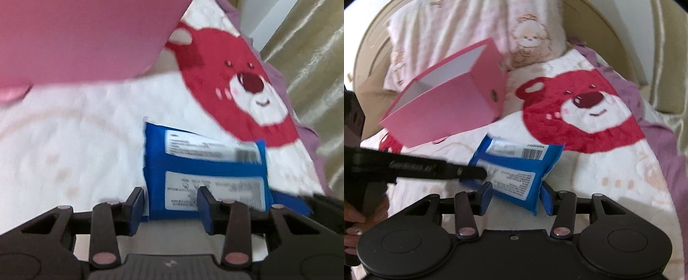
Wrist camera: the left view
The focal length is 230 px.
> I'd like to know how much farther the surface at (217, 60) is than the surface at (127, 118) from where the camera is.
Approx. 84 millimeters
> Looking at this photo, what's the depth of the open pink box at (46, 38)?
Approx. 133 millimeters
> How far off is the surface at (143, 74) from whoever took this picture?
Approx. 217 millimeters
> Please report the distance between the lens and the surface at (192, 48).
Approx. 268 millimeters
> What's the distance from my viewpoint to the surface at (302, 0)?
Approx. 451 millimeters
